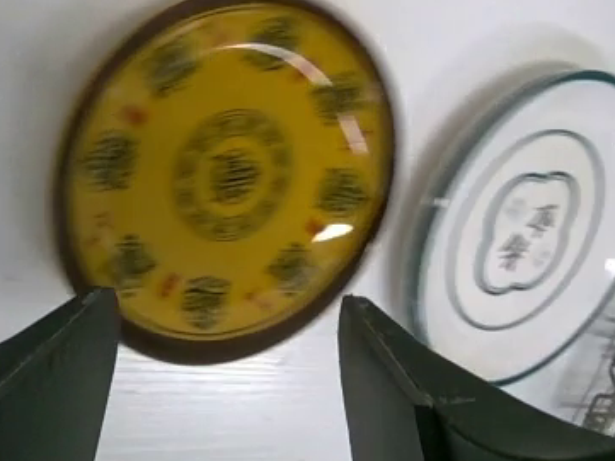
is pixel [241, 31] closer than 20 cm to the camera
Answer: no
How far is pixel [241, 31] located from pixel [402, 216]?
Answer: It comes to 13.3 cm.
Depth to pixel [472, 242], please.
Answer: Depth: 35.5 cm.
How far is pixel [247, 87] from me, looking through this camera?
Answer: Somewhere near 25.4 cm.
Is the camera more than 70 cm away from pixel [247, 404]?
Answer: no
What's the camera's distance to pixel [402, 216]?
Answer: About 33.2 cm from the camera.
